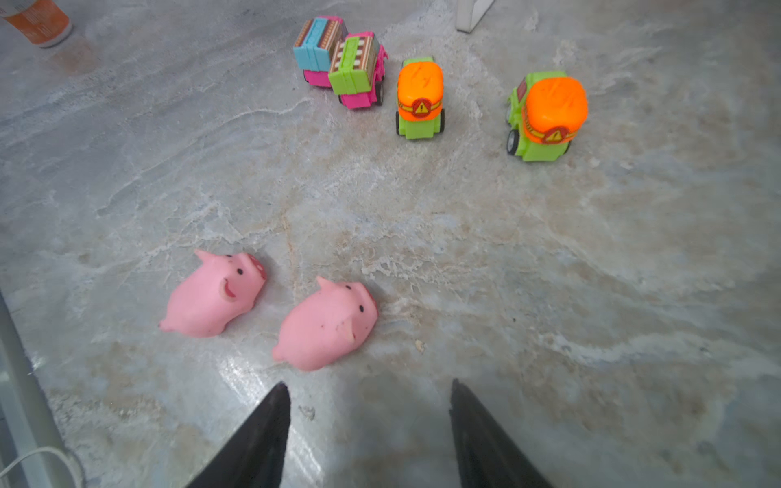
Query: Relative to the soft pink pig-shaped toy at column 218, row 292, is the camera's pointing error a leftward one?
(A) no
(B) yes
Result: A
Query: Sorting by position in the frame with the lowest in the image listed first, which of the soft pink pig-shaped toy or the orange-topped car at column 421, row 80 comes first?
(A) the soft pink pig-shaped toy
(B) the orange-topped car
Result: A
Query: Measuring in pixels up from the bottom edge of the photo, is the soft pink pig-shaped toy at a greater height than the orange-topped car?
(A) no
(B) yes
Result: A
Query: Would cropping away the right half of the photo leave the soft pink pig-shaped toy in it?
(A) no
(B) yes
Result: B
